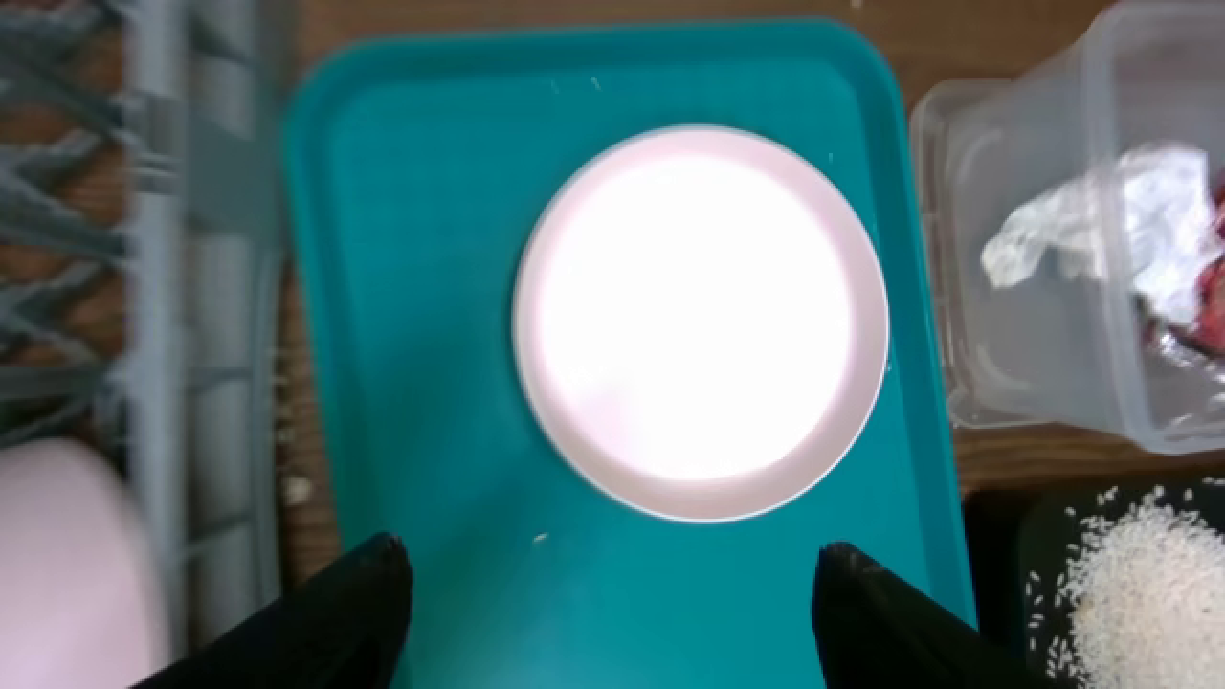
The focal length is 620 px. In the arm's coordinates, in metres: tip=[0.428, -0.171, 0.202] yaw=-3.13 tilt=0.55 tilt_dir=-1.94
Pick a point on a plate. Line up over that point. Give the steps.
Plate: pixel (699, 320)
Going straight down, the gripper lands at: (518, 437)
Gap right in the picture: about 0.087 m
Gap up in the picture: about 0.056 m
Picture right, in the arm's axes = (cos(yaw), sin(yaw)) = (cos(-3.13), sin(-3.13)) = (-1.000, -0.012)
Picture up, in the arm's axes = (-sin(yaw), cos(yaw)) = (0.012, -1.000)
Move = gap right * picture right + gap up * picture up = 0.087 * (-1.000, -0.012) + 0.056 * (0.012, -1.000) = (-0.086, -0.057) m
Target = tip + move = (0.428, -0.171) + (-0.086, -0.057) = (0.342, -0.228) m
Distance to move = sqrt((-0.086)^2 + (-0.057)^2) = 0.103 m
Lined up before moving (within 0.02 m)? 0.103 >= 0.02, so no
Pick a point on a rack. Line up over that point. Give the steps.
Rack: pixel (219, 383)
Going straight down, the gripper lands at: (518, 437)
Gap right in the picture: about -0.110 m
Gap up in the picture: about 0.025 m
Picture right, in the arm's axes = (cos(yaw), sin(yaw)) = (cos(-3.13), sin(-3.13)) = (-1.000, -0.012)
Picture up, in the arm's axes = (-sin(yaw), cos(yaw)) = (0.012, -1.000)
Move = gap right * picture right + gap up * picture up = -0.110 * (-1.000, -0.012) + 0.025 * (0.012, -1.000) = (0.110, -0.024) m
Target = tip + move = (0.428, -0.171) + (0.110, -0.024) = (0.538, -0.195) m
Distance to move = sqrt(0.110^2 + (-0.024)^2) = 0.113 m
Lined up before moving (within 0.02 m)? 0.113 >= 0.02, so no
